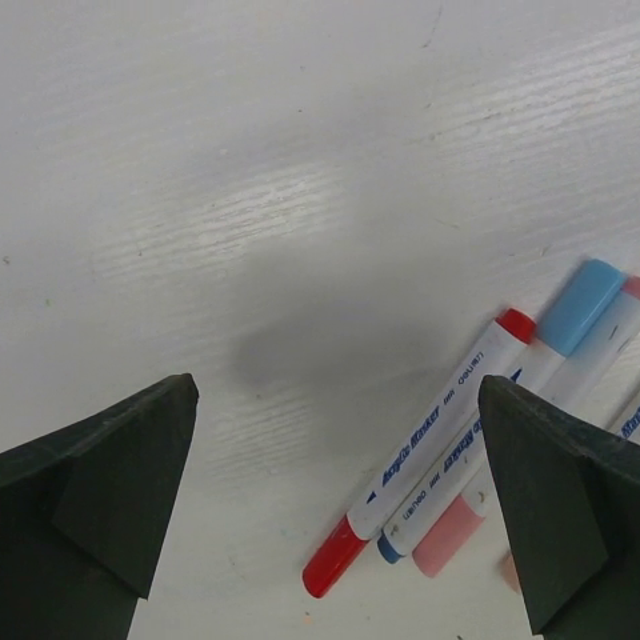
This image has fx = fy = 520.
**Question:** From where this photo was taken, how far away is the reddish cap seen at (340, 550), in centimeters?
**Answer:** About 18.4cm.

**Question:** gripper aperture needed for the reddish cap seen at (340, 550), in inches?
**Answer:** 0.5in, roughly.

